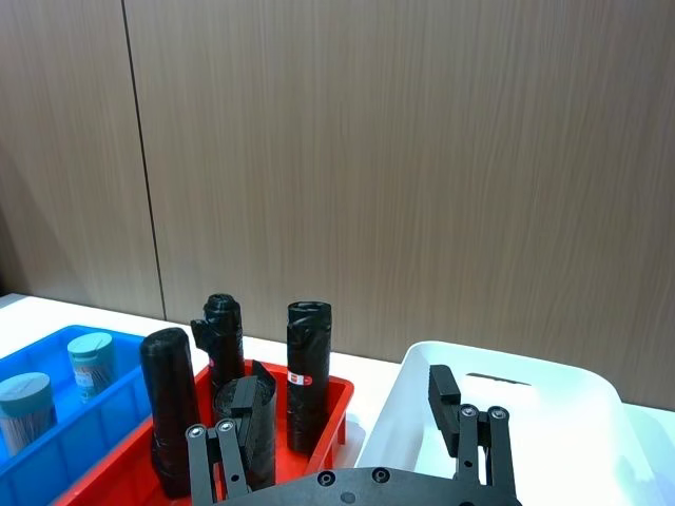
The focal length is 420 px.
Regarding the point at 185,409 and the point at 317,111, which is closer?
the point at 185,409

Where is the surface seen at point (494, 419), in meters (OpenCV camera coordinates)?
(0.052, 0.054, 0.135)

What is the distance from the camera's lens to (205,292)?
70.3 centimetres

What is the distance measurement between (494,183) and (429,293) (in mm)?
171

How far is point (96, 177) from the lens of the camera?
0.700 meters

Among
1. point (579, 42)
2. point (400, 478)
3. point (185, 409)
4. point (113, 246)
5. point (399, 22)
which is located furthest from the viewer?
point (113, 246)

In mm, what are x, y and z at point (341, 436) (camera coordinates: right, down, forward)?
(6, 206, 464)

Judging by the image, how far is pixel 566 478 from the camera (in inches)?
16.12

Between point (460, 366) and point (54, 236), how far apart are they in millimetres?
749

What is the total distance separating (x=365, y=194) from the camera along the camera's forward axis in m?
0.569

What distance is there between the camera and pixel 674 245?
472mm

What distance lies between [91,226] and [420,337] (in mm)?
599

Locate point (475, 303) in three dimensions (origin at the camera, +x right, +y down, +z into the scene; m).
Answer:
(0.191, 0.068, 0.566)

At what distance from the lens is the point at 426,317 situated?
0.595 metres

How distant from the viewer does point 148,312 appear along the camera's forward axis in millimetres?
755

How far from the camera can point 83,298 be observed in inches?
31.29

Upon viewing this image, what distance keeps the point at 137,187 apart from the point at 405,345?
0.499 meters

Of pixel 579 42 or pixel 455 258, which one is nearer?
pixel 579 42

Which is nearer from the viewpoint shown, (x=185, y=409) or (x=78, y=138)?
(x=185, y=409)

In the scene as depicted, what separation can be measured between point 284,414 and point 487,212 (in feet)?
1.167

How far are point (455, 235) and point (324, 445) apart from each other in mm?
313

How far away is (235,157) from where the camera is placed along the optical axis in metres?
0.612

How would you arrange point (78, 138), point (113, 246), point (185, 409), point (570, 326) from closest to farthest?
point (185, 409) → point (570, 326) → point (78, 138) → point (113, 246)
